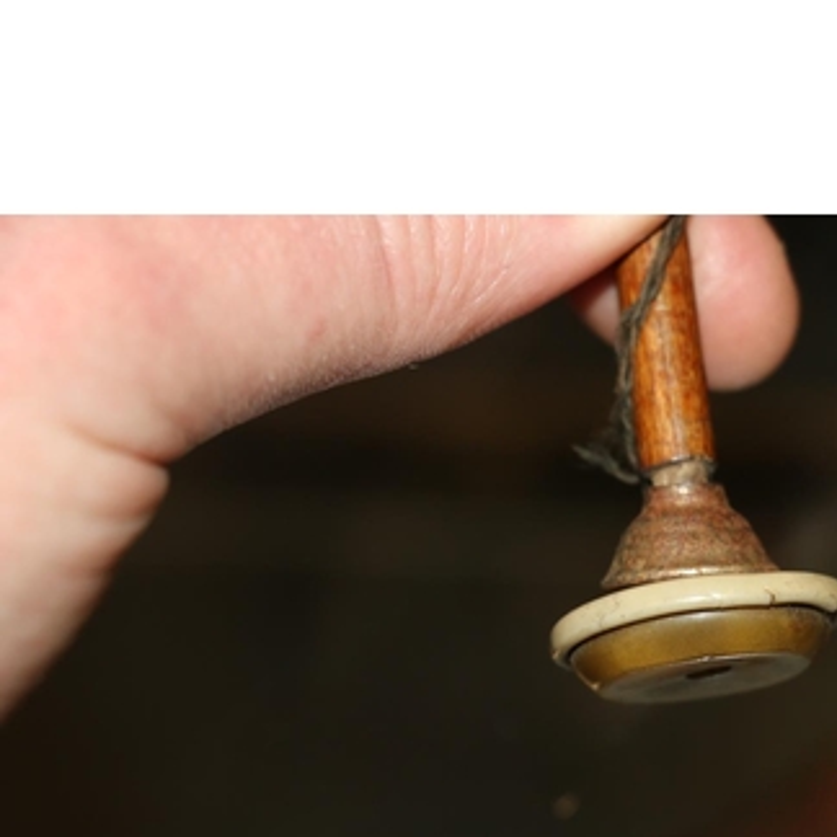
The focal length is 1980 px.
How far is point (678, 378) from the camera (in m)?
0.192
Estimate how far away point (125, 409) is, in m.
0.192
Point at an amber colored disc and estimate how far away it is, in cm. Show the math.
Position in the image: (701, 654)
Edge pixels: (577, 672), (827, 634)
Size in the image = √((827 − 577)² + (672 − 634)²) = 253 px
Real size ≈ 2.3 cm
Depth = focal length × real size ÷ size in the image = 1980 × 2.3 ÷ 253 = 18.0 cm
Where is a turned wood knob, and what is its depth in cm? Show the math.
Position in the image: (688, 543)
Edge pixels: (657, 233), (703, 698)
Size in the image = √((703 − 657)² + (698 − 233)²) = 467 px
Real size ≈ 4.3 cm
Depth = focal length × real size ÷ size in the image = 1980 × 4.3 ÷ 467 = 18.2 cm
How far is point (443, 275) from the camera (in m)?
0.198
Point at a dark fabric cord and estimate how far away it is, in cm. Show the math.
Position in the image: (626, 347)
Edge pixels: (608, 474), (670, 215)
Size in the image = √((670 − 608)² + (474 − 215)²) = 266 px
Real size ≈ 2.7 cm
Depth = focal length × real size ÷ size in the image = 1980 × 2.7 ÷ 266 = 20.1 cm
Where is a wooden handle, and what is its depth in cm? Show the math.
Position in the image: (667, 362)
Edge pixels: (657, 233), (675, 461)
Size in the image = √((675 − 657)² + (461 − 233)²) = 229 px
Real size ≈ 2.2 cm
Depth = focal length × real size ÷ size in the image = 1980 × 2.2 ÷ 229 = 19.0 cm
